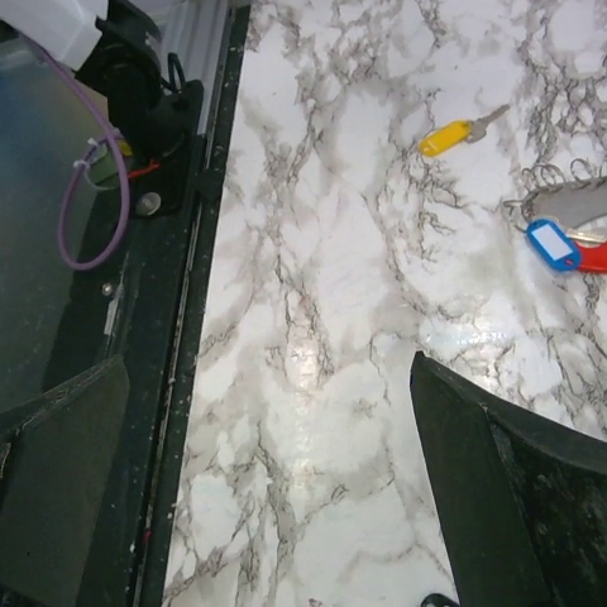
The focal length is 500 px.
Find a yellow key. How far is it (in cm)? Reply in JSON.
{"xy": [454, 133], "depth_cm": 44.7}
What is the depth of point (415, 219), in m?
0.42
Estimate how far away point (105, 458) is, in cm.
13.2
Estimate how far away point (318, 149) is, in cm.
49.3
